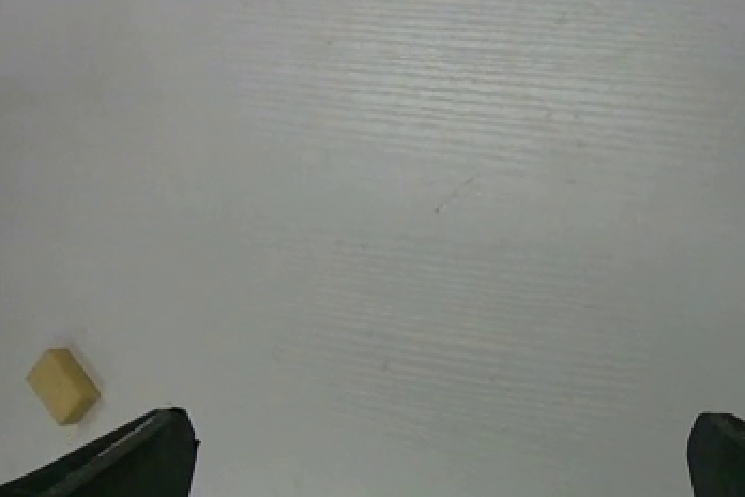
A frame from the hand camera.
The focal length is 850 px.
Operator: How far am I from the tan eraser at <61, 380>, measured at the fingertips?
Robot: 31.6 centimetres
